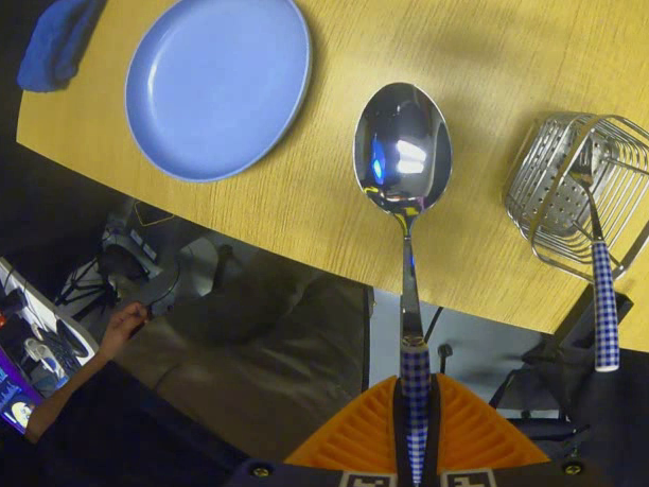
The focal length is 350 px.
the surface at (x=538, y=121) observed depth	22.2 cm
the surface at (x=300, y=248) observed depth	33.7 cm
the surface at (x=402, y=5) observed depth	21.7 cm
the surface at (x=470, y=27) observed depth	20.8 cm
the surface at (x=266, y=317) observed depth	54.5 cm
